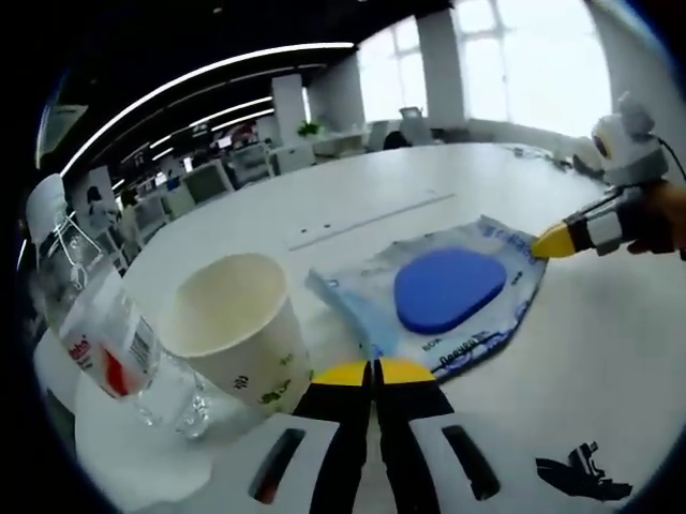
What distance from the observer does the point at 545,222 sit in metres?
0.262

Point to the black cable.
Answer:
(584, 477)

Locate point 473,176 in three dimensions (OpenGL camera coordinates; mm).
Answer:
(253, 208, -469)

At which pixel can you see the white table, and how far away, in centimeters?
(354, 203), 37.6 centimeters

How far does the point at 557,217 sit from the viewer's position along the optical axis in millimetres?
270

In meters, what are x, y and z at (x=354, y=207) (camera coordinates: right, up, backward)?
(-0.020, 0.092, -0.362)

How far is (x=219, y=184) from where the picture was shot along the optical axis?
1463mm

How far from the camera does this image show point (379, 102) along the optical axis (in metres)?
3.273

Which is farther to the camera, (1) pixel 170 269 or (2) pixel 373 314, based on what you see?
(1) pixel 170 269

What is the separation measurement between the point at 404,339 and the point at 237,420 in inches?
4.97

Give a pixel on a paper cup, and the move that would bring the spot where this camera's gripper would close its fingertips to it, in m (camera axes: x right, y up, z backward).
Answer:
(230,321), offset (-0.077, 0.017, 0.011)

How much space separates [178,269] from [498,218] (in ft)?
1.663

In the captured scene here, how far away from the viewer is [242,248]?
299 millimetres

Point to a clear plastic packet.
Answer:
(461, 295)

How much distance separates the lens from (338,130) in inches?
185.00

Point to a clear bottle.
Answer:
[102, 337]

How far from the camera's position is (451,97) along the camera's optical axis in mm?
2103

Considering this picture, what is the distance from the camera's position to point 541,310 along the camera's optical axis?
0.471 ft

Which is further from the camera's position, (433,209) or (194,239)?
(194,239)

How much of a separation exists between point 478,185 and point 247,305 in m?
0.454

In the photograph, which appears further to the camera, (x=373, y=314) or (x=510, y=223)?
(x=510, y=223)

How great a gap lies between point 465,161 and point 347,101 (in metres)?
4.669
